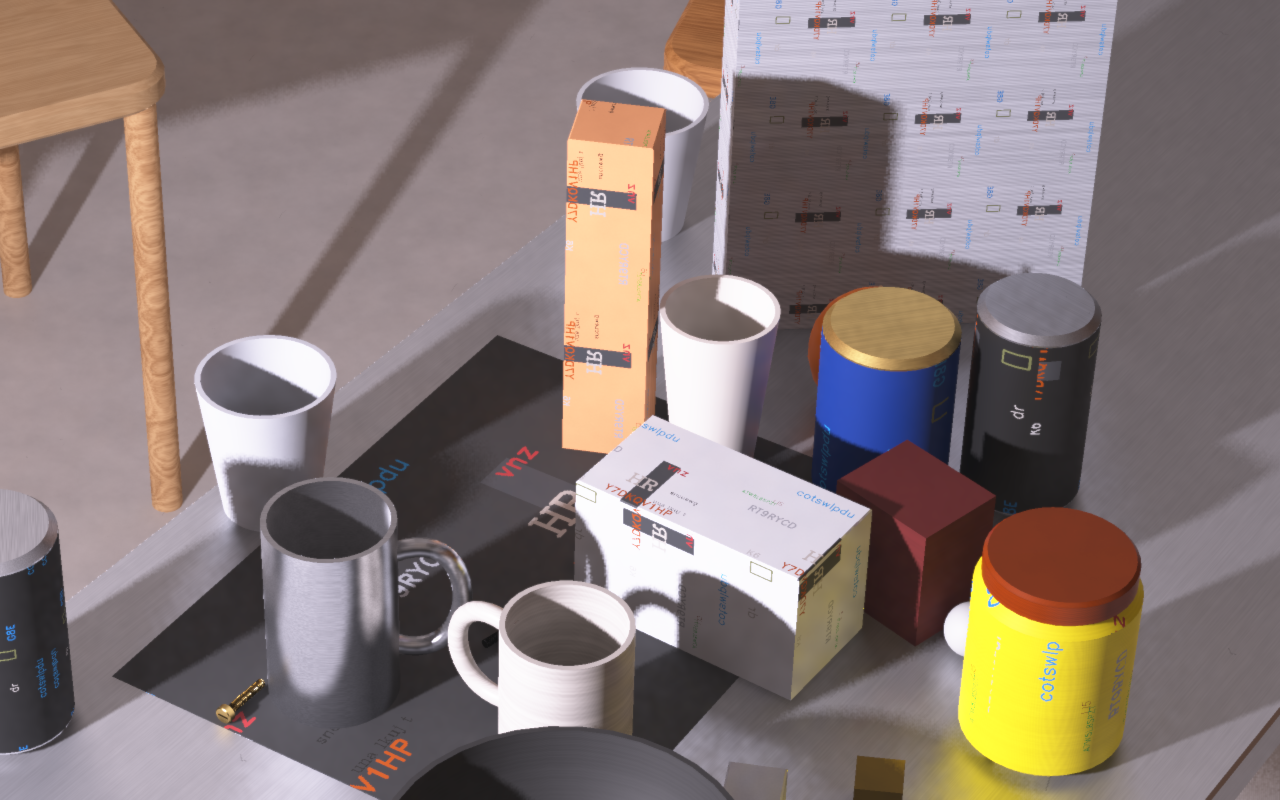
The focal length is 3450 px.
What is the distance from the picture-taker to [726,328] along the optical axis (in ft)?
6.223

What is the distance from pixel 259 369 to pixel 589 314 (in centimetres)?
18.0

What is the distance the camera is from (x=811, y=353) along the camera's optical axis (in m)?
1.925

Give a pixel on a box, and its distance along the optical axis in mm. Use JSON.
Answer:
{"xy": [724, 554], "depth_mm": 1725}

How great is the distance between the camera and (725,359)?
1839 mm

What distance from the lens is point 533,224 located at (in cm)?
354.5

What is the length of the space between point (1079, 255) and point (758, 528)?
36.0cm

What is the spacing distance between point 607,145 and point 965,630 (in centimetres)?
31.1

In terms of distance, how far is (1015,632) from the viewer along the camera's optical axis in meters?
1.659

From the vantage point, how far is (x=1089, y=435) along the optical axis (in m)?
1.938

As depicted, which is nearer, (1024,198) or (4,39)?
(1024,198)

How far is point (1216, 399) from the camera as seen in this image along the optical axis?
6.457 feet

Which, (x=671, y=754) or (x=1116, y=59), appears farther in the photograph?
(x=1116, y=59)

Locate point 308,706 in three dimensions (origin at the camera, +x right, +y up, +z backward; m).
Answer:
(-0.165, -0.153, -1.719)

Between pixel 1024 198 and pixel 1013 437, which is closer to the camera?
pixel 1013 437

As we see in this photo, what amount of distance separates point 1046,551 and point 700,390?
0.843 ft

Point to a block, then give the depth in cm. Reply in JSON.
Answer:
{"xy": [918, 537], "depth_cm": 175.0}

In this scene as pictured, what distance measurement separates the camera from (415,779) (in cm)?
159.6

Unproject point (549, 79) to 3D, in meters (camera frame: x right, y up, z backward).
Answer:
(-0.099, 0.350, -3.772)
